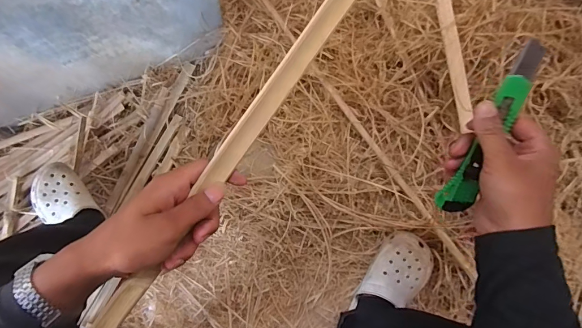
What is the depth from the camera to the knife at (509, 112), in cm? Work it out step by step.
Edge pixels: (543, 46), (447, 212)
True size parallel to the image plane ≈ 18.3 cm
Size in the image = √((543 − 447)² + (212 − 46)²) = 192 px
Focal length ≈ 360 px
Depth = focal length × true size ÷ size in the image = 360 × 18.3 ÷ 192 = 34.3 cm
